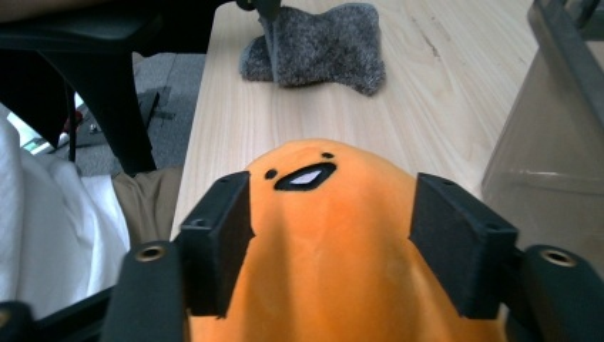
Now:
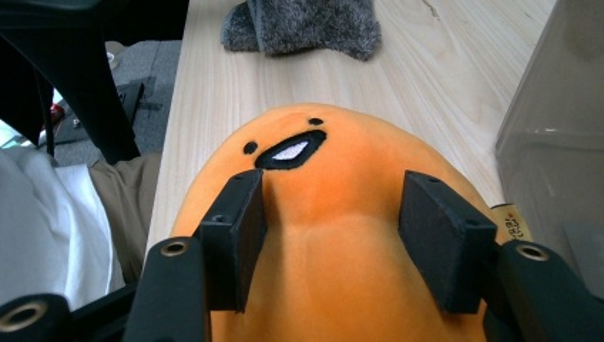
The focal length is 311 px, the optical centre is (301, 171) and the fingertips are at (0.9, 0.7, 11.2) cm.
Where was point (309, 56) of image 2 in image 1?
[319, 88]
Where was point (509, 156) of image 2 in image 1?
[494, 192]
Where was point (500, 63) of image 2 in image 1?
[493, 104]
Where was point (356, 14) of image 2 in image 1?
[363, 55]
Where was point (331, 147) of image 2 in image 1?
[340, 176]
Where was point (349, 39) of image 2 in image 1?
[356, 76]
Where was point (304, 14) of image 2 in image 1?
[315, 52]
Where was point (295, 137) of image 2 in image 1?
[310, 167]
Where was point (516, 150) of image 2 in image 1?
[500, 187]
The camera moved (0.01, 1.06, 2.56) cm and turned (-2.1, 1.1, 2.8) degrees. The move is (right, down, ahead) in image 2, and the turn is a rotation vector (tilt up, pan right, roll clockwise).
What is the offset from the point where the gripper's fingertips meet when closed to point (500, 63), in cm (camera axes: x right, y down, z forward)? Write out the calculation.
Same point in image 1: (493, 104)
Lens distortion: small
Corrected for the turn = (493, 104) rotated by (2.1, -1.1, -2.8) degrees = (483, 84)
Disparity in y = 84 - 63 = 21 px
Pixels from centre = 84 - 171 = -87 px
Depth = (focal length × move down - pixels from centre × move ahead) / disparity = (311 × 1.06 - (-87) × 2.56) / 21 = (329.66 - (-222.72)) / 21 = 552.38 / 21 = 26.3 cm
Right of the camera ≈ 17.0 cm
Down from the camera ≈ -9.2 cm
Offset = (right, down, depth) - fingertips = (17.0, -9.2, 26.3) - (0.9, 0.7, 11.2) = (16.1, -9.9, 15.1) cm
If I closed now, would that point be between the fingertips? no
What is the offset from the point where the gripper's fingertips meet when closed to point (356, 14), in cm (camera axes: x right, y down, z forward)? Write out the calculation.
Same point in image 1: (363, 55)
Lens distortion: small
Corrected for the turn = (363, 55) rotated by (2.1, -1.1, -2.8) degrees = (352, 39)
Disparity in y = 39 - 14 = 25 px
Pixels from centre = 39 - 171 = -132 px
Depth = (focal length × move down - pixels from centre × move ahead) / disparity = (311 × 1.06 - (-132) × 2.56) / 25 = (329.66 - (-337.92)) / 25 = 667.58 / 25 = 26.7 cm
Right of the camera = (x - centre x) × depth / focal length = (356 - 301) × 26.7 / 311 = 4.7 cm
Down from the camera = (y - centre y) × depth / focal length = (14 - 171) × 26.7 / 311 = -13.5 cm
Offset = (right, down, depth) - fingertips = (4.7, -13.5, 26.7) - (0.9, 0.7, 11.2) = (3.8, -14.2, 15.5) cm
If I closed now, would that point be between the fingertips? no
